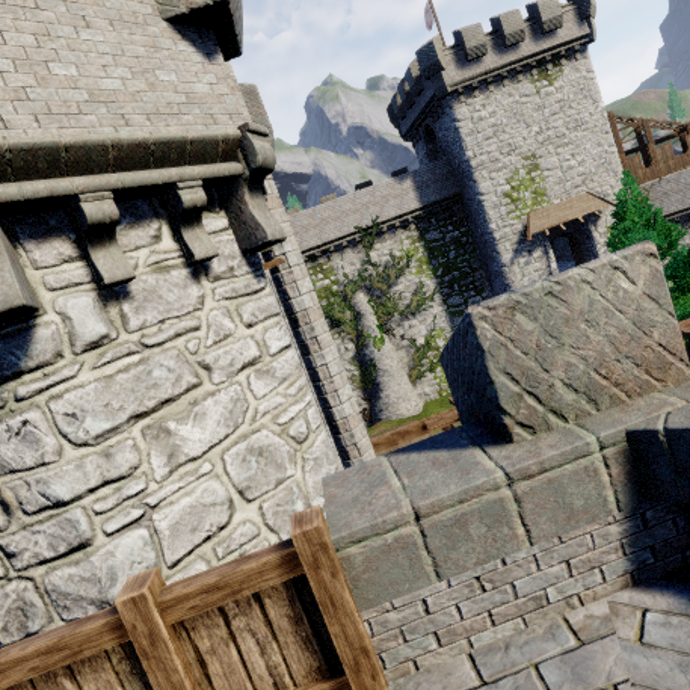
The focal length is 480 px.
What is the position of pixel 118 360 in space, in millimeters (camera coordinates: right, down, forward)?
(-2245, 142, 4690)

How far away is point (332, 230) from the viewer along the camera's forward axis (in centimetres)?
3363

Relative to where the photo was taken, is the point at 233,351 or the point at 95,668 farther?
the point at 233,351

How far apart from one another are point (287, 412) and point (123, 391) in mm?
2112

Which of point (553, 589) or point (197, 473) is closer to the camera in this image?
point (553, 589)

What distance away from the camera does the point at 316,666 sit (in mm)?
3121

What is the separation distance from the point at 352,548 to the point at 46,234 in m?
3.87

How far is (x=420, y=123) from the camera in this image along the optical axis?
118 feet

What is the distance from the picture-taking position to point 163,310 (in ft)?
16.8

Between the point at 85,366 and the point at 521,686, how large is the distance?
4.17 metres

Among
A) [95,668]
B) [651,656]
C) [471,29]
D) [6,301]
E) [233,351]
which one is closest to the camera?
[651,656]

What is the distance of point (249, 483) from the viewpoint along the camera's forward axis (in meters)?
5.60

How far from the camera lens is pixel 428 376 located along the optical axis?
36217 millimetres

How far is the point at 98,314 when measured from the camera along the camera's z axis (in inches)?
182

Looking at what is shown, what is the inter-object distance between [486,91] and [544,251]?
11.1 metres

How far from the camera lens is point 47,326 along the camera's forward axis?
14.1ft

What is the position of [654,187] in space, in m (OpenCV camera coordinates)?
(21.71, -11.13, 34.53)

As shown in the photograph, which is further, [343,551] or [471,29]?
[471,29]

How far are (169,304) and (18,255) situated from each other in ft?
4.79

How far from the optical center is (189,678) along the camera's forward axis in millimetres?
2978

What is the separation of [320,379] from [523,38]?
3162cm

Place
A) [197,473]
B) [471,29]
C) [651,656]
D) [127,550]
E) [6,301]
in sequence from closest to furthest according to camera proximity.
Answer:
[651,656], [6,301], [127,550], [197,473], [471,29]

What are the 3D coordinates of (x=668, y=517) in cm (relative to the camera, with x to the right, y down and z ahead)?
(207, 110, 325)
